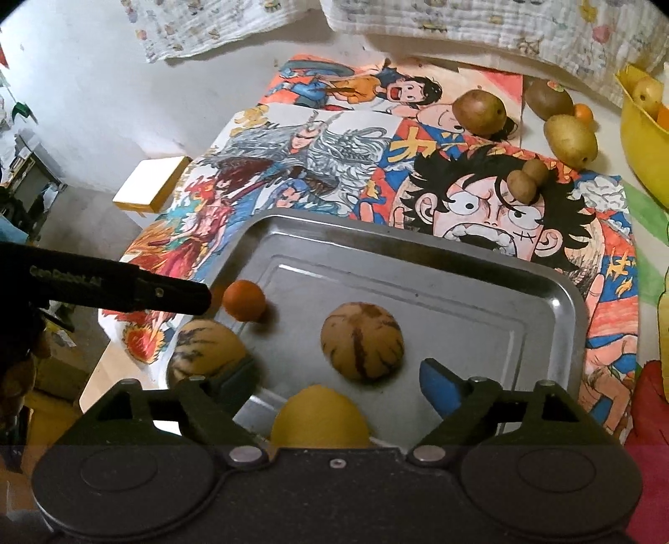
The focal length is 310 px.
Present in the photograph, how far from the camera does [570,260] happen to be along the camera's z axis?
20.6 centimetres

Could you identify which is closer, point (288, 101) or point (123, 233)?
point (288, 101)

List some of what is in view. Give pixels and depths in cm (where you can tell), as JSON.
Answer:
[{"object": "printed cloth", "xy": [480, 25]}, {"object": "yellow bowl", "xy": [639, 142]}, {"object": "pale table", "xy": [116, 375]}, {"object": "metal tray", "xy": [418, 247], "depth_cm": 23.5}]

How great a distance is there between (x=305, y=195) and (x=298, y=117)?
0.154 m

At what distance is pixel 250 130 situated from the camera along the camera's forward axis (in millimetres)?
373

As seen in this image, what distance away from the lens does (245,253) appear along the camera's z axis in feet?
0.932

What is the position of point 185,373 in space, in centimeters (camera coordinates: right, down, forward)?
(-10.5, 5.7, 18.9)

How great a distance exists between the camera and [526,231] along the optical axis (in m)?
0.227

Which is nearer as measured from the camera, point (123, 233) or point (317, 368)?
point (317, 368)

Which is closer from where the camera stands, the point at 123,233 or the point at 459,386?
the point at 459,386

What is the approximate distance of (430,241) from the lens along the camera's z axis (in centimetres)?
23.2

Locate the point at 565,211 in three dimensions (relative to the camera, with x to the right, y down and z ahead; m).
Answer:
(0.207, -0.071, 0.225)

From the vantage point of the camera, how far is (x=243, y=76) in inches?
20.49

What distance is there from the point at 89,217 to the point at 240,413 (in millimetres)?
2587

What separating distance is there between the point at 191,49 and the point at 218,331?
25.04 inches

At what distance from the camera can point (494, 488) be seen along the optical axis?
0.138ft

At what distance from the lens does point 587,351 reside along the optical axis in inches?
6.45

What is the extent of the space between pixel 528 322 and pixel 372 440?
0.136 meters
